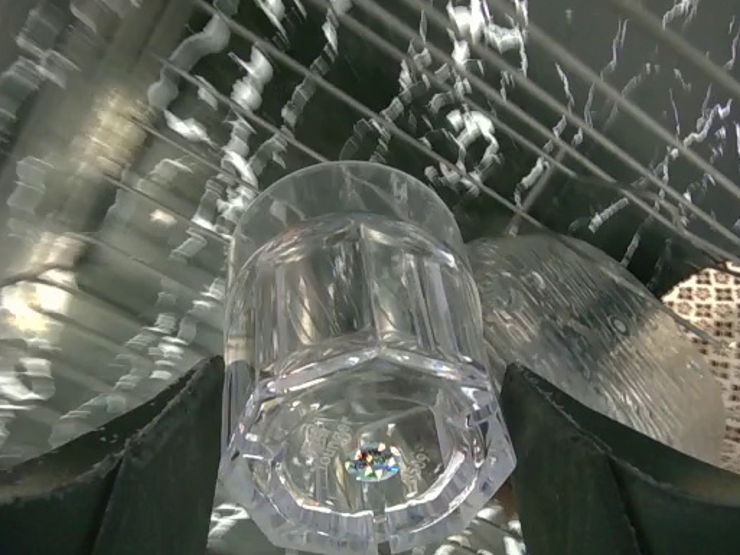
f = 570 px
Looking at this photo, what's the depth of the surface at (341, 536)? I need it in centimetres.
12.8 cm
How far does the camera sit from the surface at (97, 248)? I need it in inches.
11.6 in
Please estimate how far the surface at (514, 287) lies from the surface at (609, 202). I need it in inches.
5.0 in
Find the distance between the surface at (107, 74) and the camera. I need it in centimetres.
27.5 cm
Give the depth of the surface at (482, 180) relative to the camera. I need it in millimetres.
313 mm
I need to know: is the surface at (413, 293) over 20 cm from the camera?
no
